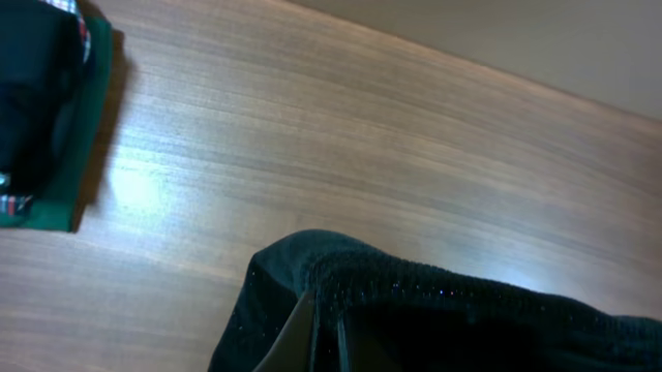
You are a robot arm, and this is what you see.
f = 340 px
In terms of distance to the camera, between the surface at (266,35) and the surface at (64,17) the larger belongs to the surface at (266,35).
A straight line from the surface at (393,156) to the surface at (56,234) would be 42.1 centimetres long.
Along the camera's viewing axis, the surface at (56,234) is 38.3 centimetres out.
